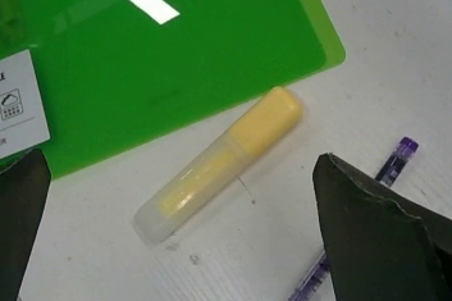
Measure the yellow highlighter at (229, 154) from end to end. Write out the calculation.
Physical span ~ 12.4 cm
Endpoints: (140, 234), (294, 97)
Span in the image = sqrt((294 - 140)**2 + (234 - 97)**2) = 206 px
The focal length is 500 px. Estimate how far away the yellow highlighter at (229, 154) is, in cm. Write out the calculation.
Distance = focal length * physical span / span in the image = 500 * 12.4 / 206 = 30.1 cm
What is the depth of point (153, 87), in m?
0.328
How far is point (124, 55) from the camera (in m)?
0.340
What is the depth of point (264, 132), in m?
0.286
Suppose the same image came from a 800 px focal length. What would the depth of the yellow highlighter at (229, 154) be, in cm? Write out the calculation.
Distance = focal length * physical span / span in the image = 800 * 12.4 / 206 = 48.2 cm
